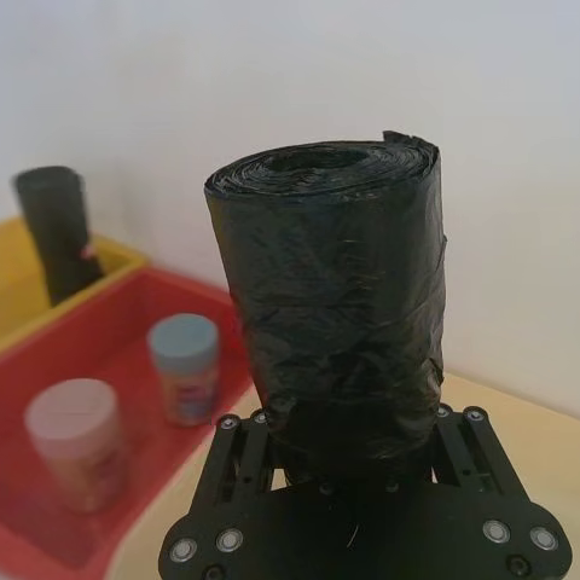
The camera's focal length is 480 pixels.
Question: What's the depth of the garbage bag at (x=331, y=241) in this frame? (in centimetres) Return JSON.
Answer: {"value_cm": 8.5}

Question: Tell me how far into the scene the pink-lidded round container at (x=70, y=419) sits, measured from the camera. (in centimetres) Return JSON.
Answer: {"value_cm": 28.0}

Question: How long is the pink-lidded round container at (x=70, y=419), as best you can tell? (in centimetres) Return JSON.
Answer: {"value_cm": 8.7}

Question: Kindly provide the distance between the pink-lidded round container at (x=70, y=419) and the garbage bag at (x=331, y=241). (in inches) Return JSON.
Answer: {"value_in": 10.4}

